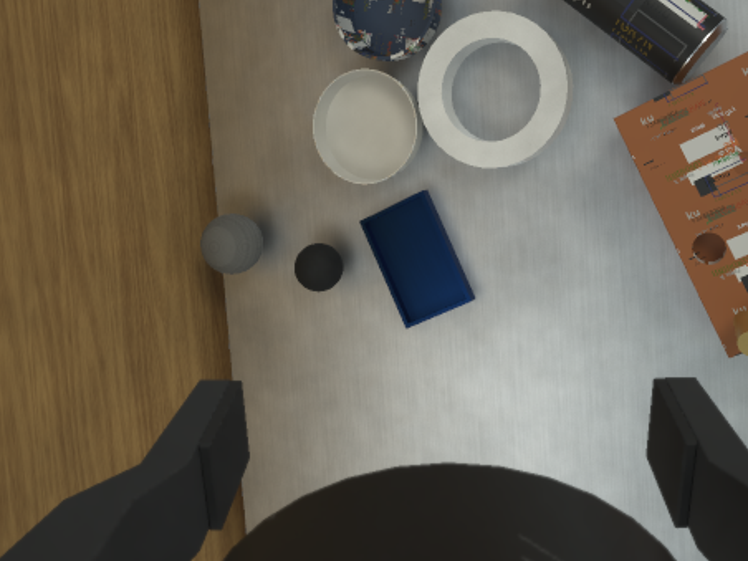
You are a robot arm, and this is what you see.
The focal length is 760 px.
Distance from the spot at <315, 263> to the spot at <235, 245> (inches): 2.8 inches
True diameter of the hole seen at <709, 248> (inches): 0.8 inches
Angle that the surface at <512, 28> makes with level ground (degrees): 0 degrees
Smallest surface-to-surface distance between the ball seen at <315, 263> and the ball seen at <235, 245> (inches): 1.4 inches
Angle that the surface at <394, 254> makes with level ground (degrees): 1 degree
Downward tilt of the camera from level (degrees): 64 degrees
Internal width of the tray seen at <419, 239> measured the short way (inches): 2.1 inches
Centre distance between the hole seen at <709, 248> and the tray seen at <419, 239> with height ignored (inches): 8.8 inches
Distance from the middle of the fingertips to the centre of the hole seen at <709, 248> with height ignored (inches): 2.1 inches
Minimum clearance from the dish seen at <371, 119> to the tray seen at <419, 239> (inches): 0.8 inches
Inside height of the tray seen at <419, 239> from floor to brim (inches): 0.3 inches
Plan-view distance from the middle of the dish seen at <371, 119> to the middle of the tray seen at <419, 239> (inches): 4.4 inches
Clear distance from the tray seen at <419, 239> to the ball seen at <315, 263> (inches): 1.1 inches
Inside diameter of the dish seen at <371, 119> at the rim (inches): 3.5 inches
